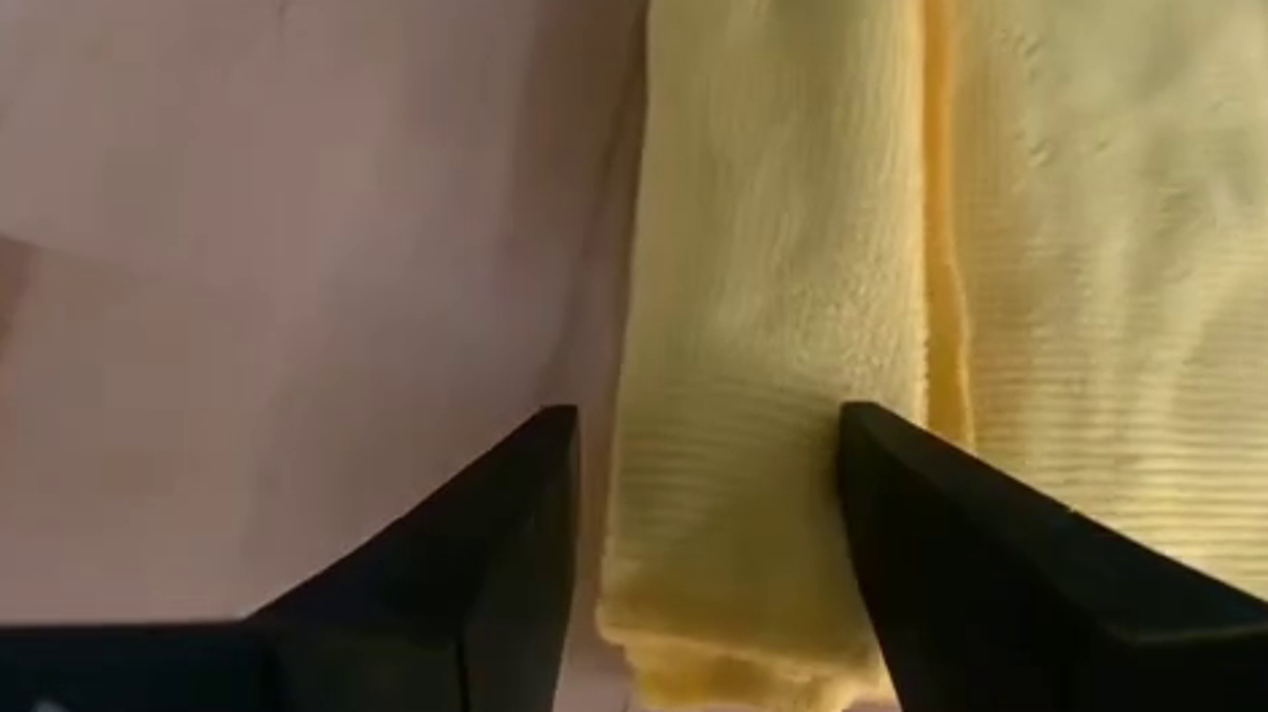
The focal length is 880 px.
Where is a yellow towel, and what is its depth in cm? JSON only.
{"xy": [772, 324], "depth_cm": 11.1}
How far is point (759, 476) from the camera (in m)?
0.106
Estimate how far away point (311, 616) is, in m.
0.059
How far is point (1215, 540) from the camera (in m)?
0.122
